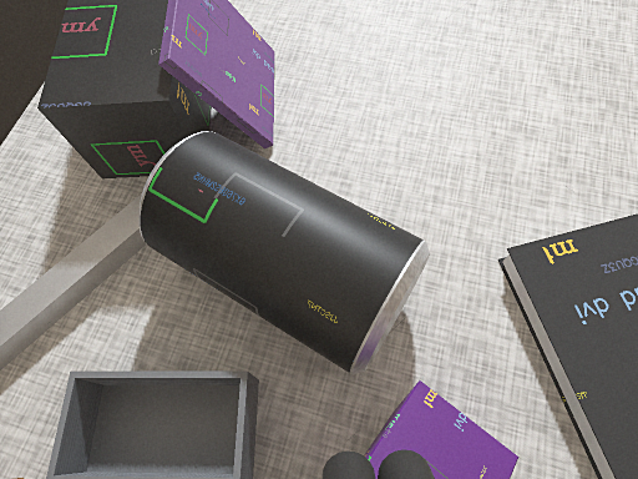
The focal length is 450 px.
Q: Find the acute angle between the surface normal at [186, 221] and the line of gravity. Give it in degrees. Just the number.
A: 36
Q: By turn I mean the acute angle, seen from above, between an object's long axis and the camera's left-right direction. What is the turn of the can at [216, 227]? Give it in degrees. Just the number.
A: 32
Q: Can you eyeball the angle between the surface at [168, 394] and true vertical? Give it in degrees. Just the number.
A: 90
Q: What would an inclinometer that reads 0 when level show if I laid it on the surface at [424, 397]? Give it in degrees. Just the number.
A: 23
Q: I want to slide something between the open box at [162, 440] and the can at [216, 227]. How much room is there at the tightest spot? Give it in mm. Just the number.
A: 22
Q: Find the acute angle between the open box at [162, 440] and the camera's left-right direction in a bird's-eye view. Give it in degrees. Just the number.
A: 0
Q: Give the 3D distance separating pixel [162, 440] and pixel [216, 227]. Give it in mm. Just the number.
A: 105
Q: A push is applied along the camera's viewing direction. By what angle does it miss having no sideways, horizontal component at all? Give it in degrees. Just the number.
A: 24
